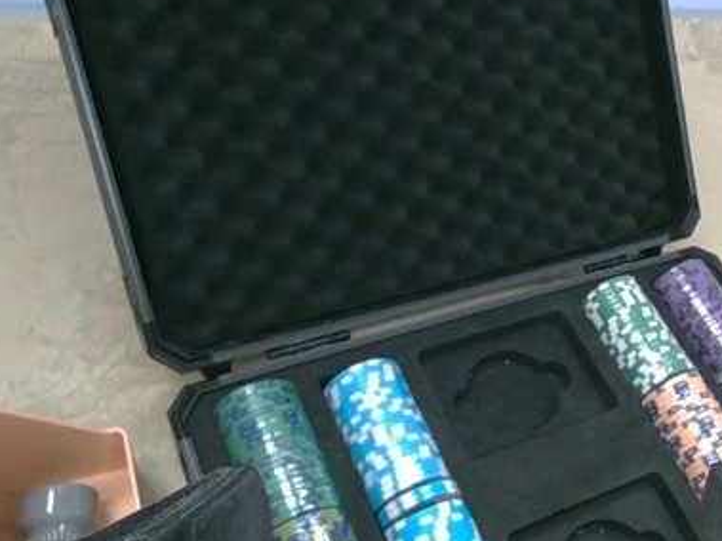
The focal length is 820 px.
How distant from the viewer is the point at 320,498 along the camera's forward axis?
359 millimetres

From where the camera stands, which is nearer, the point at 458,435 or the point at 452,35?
the point at 458,435

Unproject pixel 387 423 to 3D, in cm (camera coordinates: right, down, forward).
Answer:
(1.3, 7.1, 38.1)

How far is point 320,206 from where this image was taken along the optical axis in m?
0.442

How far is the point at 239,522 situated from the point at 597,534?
0.988 feet

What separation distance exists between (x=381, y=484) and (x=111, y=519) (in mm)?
128

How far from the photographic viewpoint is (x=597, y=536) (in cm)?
38.9

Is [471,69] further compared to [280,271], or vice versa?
[471,69]

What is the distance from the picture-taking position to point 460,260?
1.518 ft

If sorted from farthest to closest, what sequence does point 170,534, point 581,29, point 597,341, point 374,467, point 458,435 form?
point 581,29, point 597,341, point 458,435, point 374,467, point 170,534

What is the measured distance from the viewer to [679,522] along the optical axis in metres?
0.382

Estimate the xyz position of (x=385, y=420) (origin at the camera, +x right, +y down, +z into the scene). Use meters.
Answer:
(0.012, 0.070, 0.383)

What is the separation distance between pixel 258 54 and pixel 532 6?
0.160m

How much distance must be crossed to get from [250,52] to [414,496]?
230mm

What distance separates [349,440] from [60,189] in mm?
257

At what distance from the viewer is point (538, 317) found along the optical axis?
449mm

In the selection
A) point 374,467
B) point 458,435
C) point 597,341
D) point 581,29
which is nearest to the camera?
point 374,467

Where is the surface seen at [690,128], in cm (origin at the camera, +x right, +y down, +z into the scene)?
(26.7, -11.7, 63.9)

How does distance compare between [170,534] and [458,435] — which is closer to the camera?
[170,534]

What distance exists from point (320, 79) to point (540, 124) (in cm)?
13.0

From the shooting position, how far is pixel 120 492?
0.405m

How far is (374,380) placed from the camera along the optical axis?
39.6cm

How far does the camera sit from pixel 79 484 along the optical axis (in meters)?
0.392
